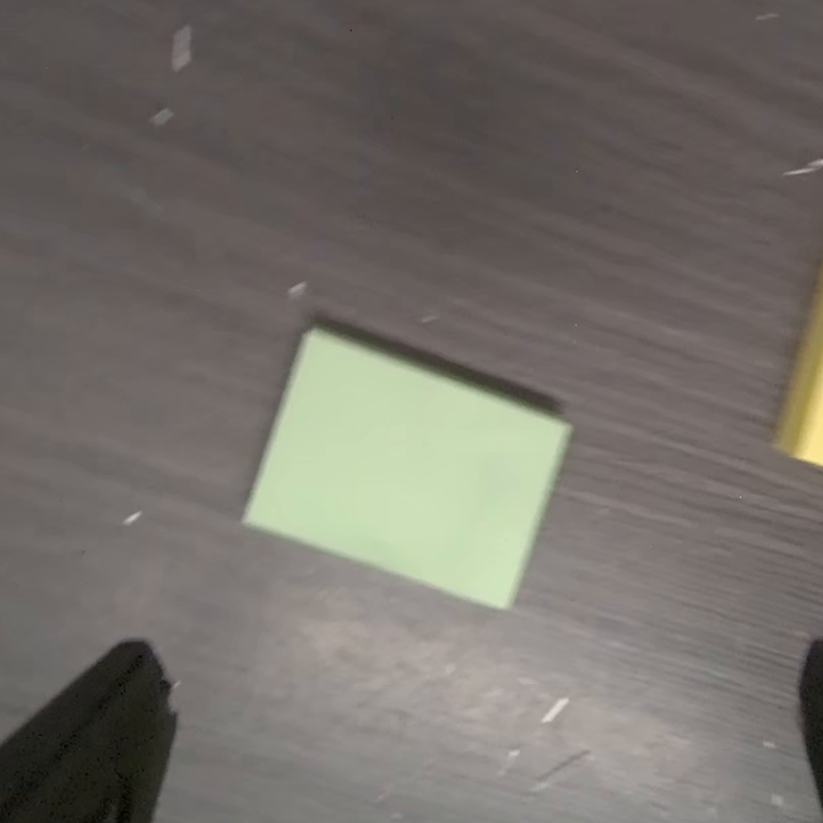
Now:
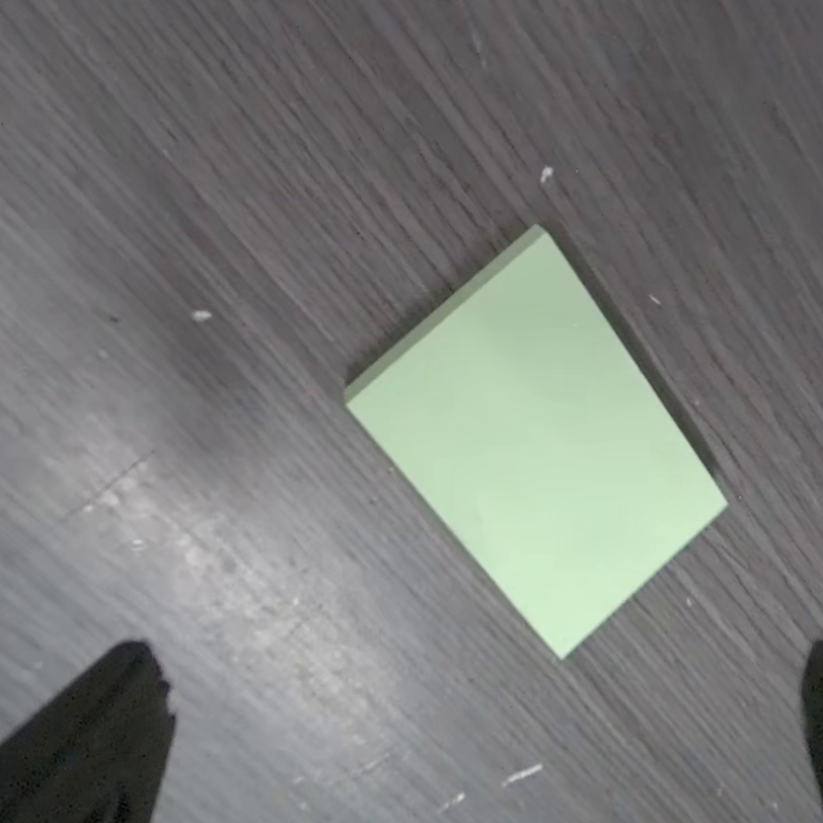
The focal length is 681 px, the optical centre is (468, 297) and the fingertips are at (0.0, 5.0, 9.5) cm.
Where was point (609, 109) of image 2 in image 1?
[314, 222]
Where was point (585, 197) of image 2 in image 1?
[333, 285]
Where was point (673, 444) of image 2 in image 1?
[495, 409]
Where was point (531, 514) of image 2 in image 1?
[414, 511]
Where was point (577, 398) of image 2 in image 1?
[399, 421]
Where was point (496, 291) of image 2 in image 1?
[303, 382]
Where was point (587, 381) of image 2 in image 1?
[394, 406]
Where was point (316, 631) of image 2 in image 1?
[329, 682]
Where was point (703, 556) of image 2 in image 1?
[589, 472]
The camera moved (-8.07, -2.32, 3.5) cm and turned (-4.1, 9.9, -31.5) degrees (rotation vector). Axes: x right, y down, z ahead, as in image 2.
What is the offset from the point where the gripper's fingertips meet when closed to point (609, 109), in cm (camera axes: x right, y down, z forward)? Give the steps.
In image 1: (314, 222)
Lens distortion: small
With the camera's turn undone = (314, 222) rotated by (4.1, -9.9, 31.5) degrees = (268, 62)
Shift in x = 268 - 609 = -341 px
Pixels from centre = 268 - 468 = -200 px
Depth = (focal length * move right - pixels from centre * move ahead) / shift = (681 * (-8.07) - (-200) * 3.5) / (-341) = (-5495.67 - (-700)) / (-341) = -4795.67 / (-341) = 14.1 cm
Right of the camera ~ 2.9 cm
Down from the camera ~ -3.6 cm
From the fingertips = (right, down, depth) - fingertips = (2.9, -3.6, 14.1) - (0.0, 5.0, 9.5) = (2.9, -8.6, 4.6) cm
Between the fingers? no
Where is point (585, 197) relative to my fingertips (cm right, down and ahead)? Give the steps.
In image 1: (333, 285)
Lens distortion: small
With the camera's turn undone = (333, 285) rotated by (4.1, -9.9, 31.5) degrees = (251, 131)
Shift in x = 251 - 585 = -334 px
Pixels from centre = 251 - 468 = -217 px
Depth = (focal length * move right - pixels from centre * move ahead) / shift = (681 * (-8.07) - (-217) * 3.5) / (-334) = (-5495.67 - (-759.5)) / (-334) = -4736.17 / (-334) = 14.2 cm
Right of the camera = (x - centre x) * depth / focal length = (585 - 468) * 14.2 / 681 = 2.4 cm
Down from the camera = (y - centre y) * depth / focal length = (197 - 297) * 14.2 / 681 = -2.1 cm
From the fingertips = (right, down, depth) - fingertips = (2.4, -2.1, 14.2) - (0.0, 5.0, 9.5) = (2.4, -7.1, 4.7) cm
Between the fingers? no
